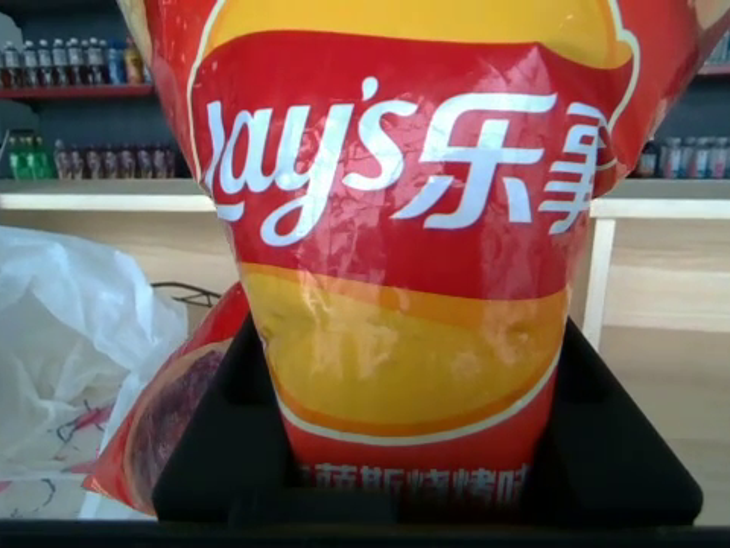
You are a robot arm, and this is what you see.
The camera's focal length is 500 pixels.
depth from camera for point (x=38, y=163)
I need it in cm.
209.8

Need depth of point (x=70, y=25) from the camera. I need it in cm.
203.6

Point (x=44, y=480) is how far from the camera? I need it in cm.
37.7

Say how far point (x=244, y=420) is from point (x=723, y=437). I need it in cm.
48.3

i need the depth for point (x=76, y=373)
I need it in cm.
48.0

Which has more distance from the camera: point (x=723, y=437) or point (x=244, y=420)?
point (x=723, y=437)

